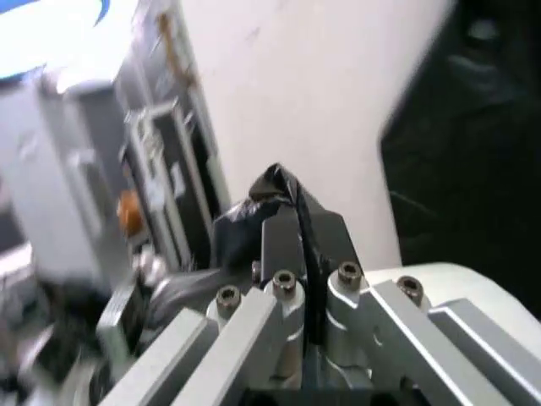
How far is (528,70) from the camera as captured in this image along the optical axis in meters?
0.303

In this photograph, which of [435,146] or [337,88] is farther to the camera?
[337,88]

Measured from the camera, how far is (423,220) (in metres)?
0.425

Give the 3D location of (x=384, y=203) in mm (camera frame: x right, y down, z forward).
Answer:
(216, -3, 509)

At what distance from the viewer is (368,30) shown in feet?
1.459

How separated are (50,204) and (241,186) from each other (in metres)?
1.223

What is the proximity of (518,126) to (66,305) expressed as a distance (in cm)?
122.2

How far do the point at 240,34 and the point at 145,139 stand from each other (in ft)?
2.372

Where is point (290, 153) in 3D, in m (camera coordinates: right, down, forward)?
(0.054, -0.094, 0.664)

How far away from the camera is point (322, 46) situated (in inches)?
20.38

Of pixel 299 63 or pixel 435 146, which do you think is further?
pixel 299 63

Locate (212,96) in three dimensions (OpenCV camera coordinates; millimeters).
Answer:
(-169, -252, 844)

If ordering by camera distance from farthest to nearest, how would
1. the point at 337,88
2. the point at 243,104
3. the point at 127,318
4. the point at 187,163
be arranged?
the point at 187,163 > the point at 243,104 > the point at 337,88 > the point at 127,318

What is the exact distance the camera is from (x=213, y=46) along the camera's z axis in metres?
0.772

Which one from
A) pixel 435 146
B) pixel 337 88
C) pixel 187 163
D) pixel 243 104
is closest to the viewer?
pixel 435 146

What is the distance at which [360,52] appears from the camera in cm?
46.5

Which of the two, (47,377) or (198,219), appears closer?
(47,377)

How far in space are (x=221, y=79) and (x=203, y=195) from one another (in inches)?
25.54

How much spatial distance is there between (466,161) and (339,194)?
0.248 m

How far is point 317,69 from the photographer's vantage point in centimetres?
54.0

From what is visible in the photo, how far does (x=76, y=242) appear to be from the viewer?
4.931 ft

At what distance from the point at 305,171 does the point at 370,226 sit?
0.175 meters

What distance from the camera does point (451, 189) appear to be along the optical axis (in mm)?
387
